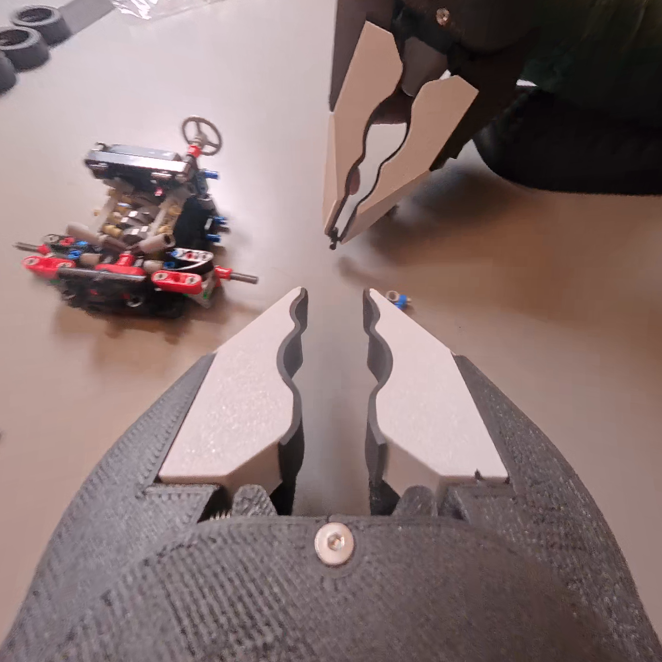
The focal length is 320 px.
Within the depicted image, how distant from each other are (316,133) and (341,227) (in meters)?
0.108

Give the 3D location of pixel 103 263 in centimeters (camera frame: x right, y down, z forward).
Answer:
(-11.7, -3.5, 16.8)

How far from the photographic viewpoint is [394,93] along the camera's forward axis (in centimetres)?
16.1

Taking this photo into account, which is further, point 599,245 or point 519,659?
point 599,245

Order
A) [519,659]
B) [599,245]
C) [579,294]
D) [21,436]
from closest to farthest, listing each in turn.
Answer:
[519,659]
[21,436]
[579,294]
[599,245]

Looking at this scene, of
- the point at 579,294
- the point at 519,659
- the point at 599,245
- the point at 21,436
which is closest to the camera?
the point at 519,659

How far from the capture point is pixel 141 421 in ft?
0.248

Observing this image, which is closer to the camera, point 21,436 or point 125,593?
point 125,593

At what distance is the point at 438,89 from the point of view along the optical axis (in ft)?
0.512

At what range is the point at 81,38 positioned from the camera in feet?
1.017

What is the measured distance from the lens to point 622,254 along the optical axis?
23.2cm

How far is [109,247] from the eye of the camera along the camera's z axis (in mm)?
170

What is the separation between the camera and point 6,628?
0.410 ft

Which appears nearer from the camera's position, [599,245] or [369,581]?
[369,581]

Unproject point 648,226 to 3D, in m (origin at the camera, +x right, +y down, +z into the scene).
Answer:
(0.250, -0.083, 0.248)

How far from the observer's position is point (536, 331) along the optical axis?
19.8 centimetres

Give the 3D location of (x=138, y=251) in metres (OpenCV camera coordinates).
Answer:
(-0.101, -0.043, 0.170)

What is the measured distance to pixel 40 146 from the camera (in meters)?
0.239

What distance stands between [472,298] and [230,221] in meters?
0.169

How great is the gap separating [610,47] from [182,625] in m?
0.351

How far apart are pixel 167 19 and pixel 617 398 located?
20.70 inches

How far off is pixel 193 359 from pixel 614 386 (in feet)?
0.781

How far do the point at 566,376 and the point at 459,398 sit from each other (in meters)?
0.149
